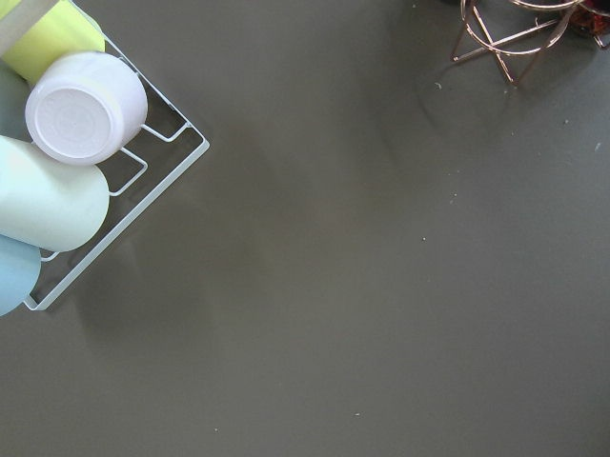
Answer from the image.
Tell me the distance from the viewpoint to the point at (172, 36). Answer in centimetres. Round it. Maybe 45 centimetres.
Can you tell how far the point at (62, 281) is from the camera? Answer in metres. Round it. Looks like 0.41 metres.
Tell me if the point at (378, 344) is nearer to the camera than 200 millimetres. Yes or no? No.
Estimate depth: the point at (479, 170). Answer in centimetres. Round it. 40 centimetres from the camera.
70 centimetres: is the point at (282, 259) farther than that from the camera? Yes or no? No.
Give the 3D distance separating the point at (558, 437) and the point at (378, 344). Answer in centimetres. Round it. I get 16 centimetres.
